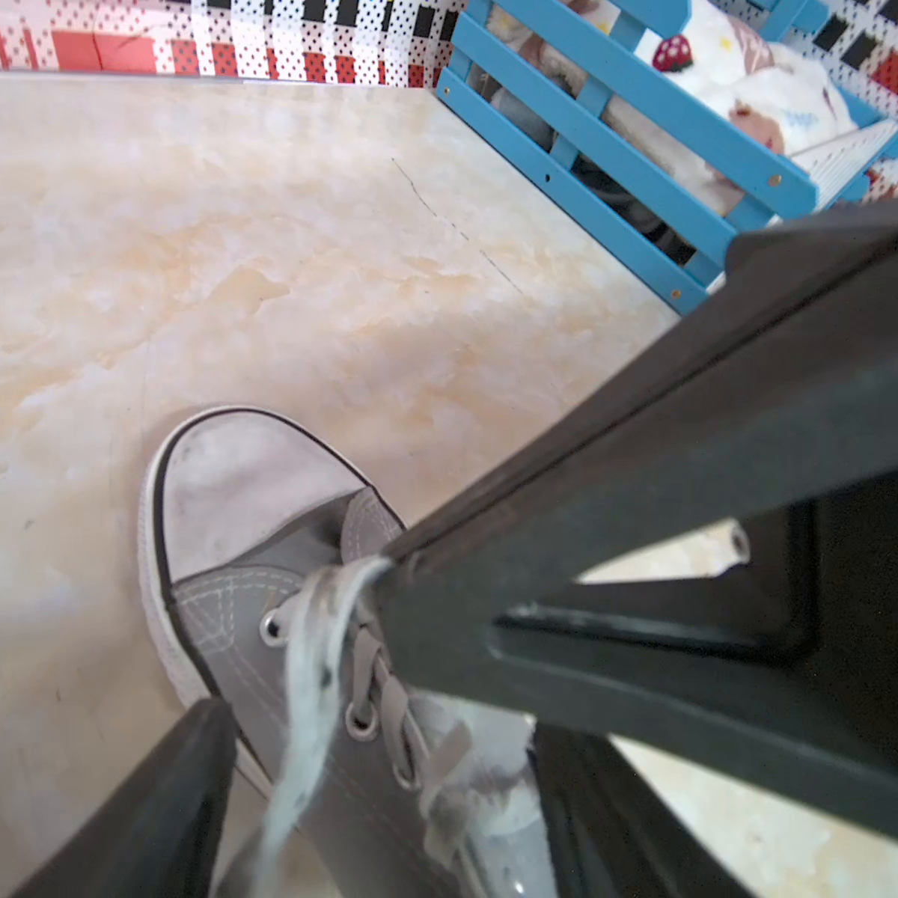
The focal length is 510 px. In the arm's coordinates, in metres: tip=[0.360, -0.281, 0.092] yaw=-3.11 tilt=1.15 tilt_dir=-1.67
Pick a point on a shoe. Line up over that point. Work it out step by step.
Shoe: at (269, 525)
Where the gripper would land: (379, 728)
Gap right in the image ≈ -0.024 m
Gap up in the image ≈ 0.057 m
Image right, in the arm's axes = (cos(yaw), sin(yaw)) = (cos(-3.11), sin(-3.11)) = (-1.000, -0.032)
Image up, in the arm's axes = (-sin(yaw), cos(yaw)) = (0.032, -1.000)
Move = gap right × image right + gap up × image up = -0.024 × (-1.000, -0.032) + 0.057 × (0.032, -1.000) = (0.026, -0.056) m
Goal = tip + move = (0.360, -0.281) + (0.026, -0.056) = (0.386, -0.337) m
Distance to move = √(0.026² + (-0.056)²) = 0.062 m
Already lined up (within 0.02 m)? 0.062 ≥ 0.02, so no
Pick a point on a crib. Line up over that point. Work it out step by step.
Crib: at (787, 188)
Where the gripper would land: (379, 728)
Gap right in the image ≈ 0.246 m
Gap up in the image ≈ 0.274 m
Image right, in the arm's axes = (cos(yaw), sin(yaw)) = (cos(-3.11), sin(-3.11)) = (-1.000, -0.032)
Image up, in the arm's axes = (-sin(yaw), cos(yaw)) = (0.032, -1.000)
Move = gap right × image right + gap up × image up = 0.246 × (-1.000, -0.032) + 0.274 × (0.032, -1.000) = (-0.237, -0.282) m
Goal = tip + move = (0.360, -0.281) + (-0.237, -0.282) = (0.123, -0.563) m
Distance to move = √((-0.237)² + (-0.282)²) = 0.368 m
Already lined up (within 0.02 m)? 0.368 ≥ 0.02, so no
